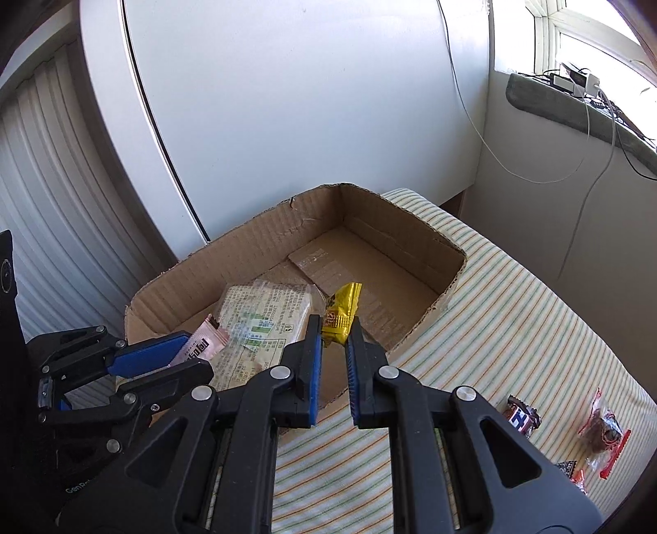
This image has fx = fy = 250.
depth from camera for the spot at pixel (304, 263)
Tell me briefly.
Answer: Looking through the camera, the spot at pixel (304, 263) is about 26 centimetres away.
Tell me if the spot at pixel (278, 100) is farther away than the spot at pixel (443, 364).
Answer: Yes.
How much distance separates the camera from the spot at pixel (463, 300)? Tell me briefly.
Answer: Along the camera's viewing axis, the spot at pixel (463, 300) is 21 centimetres out.
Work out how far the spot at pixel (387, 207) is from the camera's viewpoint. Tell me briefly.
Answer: In this image, the depth of the spot at pixel (387, 207) is roughly 23 centimetres.
